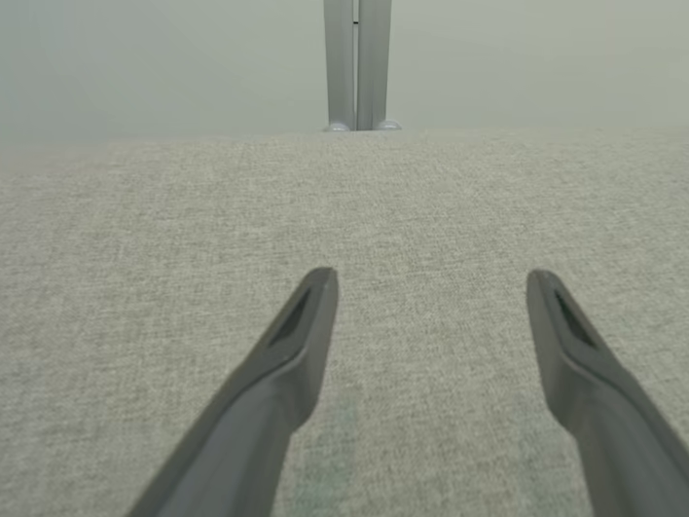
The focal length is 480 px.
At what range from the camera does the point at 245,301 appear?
0.505ft

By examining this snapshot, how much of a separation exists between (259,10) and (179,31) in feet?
0.278

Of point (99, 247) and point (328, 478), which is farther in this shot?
point (99, 247)

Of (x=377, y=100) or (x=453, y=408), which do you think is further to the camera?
(x=377, y=100)

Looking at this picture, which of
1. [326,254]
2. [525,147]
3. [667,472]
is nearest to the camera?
[667,472]

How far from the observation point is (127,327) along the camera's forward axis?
0.483ft

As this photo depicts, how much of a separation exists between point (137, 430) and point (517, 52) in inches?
24.04

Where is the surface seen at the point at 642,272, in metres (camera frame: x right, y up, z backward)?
(0.109, -0.005, -0.160)

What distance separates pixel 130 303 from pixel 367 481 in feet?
0.303

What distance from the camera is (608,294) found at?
15.1 cm

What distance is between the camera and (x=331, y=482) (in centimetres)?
10.7

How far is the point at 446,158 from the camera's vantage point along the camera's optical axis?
0.248m

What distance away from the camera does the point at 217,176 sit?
228 millimetres

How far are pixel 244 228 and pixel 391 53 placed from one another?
452 millimetres

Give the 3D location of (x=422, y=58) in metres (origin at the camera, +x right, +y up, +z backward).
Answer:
(0.096, 0.243, -0.571)

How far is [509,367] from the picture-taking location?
0.129 m

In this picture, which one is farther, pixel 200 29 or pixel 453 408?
pixel 200 29

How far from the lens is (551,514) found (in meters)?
0.098

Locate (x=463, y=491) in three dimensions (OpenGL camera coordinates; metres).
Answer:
(0.027, -0.052, -0.103)

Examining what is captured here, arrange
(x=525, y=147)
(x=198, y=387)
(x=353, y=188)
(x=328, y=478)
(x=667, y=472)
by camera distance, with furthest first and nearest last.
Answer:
(x=525, y=147) > (x=353, y=188) > (x=198, y=387) > (x=328, y=478) > (x=667, y=472)

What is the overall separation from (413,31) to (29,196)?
18.23 inches

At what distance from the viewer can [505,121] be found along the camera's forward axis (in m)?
0.633

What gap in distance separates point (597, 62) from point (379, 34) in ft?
0.997
